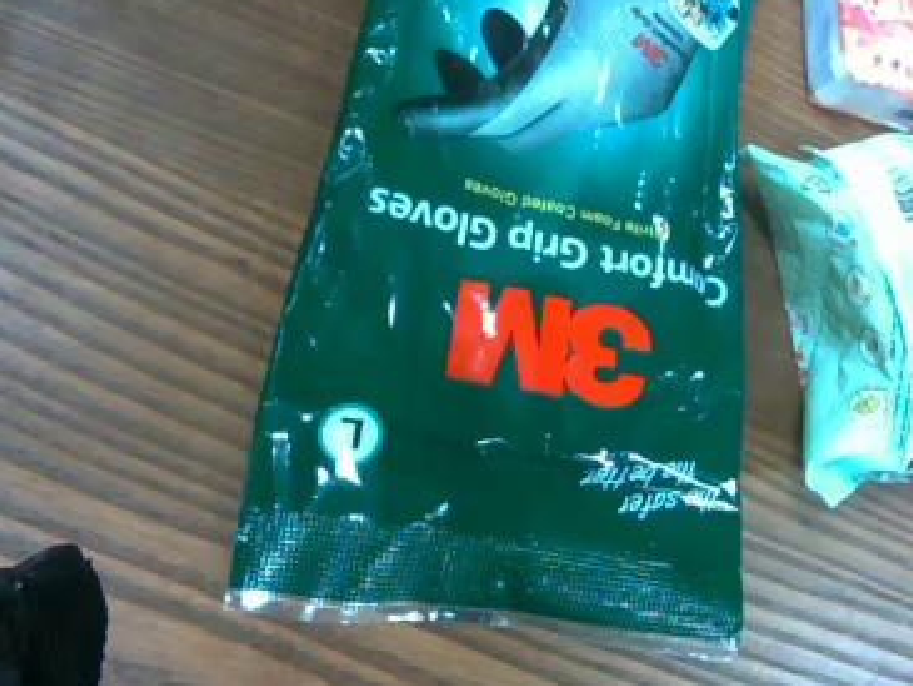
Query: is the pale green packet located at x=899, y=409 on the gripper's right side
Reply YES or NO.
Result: YES
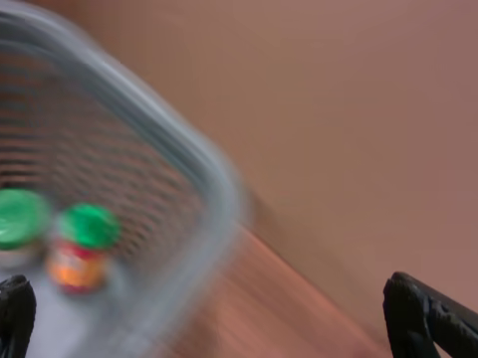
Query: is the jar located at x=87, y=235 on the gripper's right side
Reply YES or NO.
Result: NO
